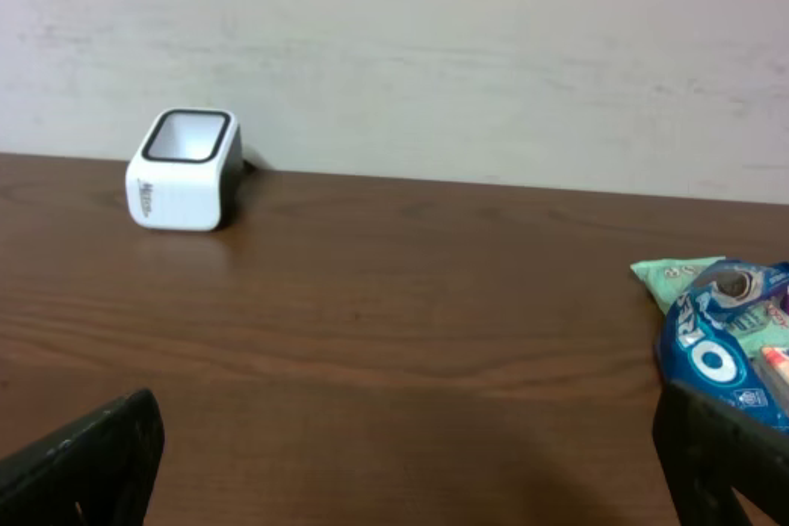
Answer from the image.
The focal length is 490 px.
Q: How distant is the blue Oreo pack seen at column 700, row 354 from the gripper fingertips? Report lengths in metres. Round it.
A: ~0.29 m
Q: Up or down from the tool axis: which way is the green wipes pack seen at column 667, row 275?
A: down
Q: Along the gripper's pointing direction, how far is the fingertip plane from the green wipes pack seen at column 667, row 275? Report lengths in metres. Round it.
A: ~0.30 m
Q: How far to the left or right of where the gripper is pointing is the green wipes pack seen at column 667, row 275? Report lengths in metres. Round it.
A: 0.23 m to the right
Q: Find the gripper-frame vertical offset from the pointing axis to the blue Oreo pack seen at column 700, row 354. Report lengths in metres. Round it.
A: 0.12 m down
